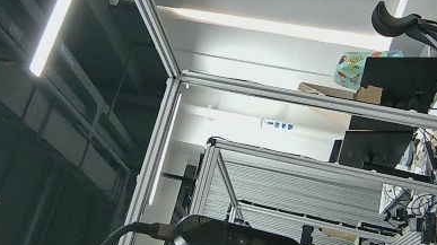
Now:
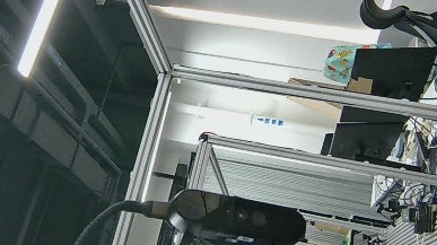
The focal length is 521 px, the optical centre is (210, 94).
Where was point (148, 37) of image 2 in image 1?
[157, 41]
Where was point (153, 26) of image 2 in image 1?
[161, 30]
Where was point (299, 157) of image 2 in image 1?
[307, 164]
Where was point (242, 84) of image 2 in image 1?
[250, 90]
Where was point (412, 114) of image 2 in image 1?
[421, 125]
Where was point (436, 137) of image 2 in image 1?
out of view
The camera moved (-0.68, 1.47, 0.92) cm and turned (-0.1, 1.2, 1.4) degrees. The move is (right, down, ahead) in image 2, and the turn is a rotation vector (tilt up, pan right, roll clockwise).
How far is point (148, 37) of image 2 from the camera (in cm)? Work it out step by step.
Match in image 1: (157, 41)
Lens distortion: small
Without the rotation = (157, 41) rotated by (0.1, -1.2, -1.4) degrees = (145, 41)
Disparity in y = 41 - 37 = 4 px, too small to triangulate
Depth by eye: about 132.0 cm
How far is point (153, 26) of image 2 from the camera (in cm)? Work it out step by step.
Match in image 1: (161, 30)
Lens distortion: small
Without the rotation = (161, 30) rotated by (0.1, -1.2, -1.4) degrees = (148, 30)
Disparity in x = 148 - 153 = -5 px, too small to triangulate
Depth by eye: about 128.3 cm
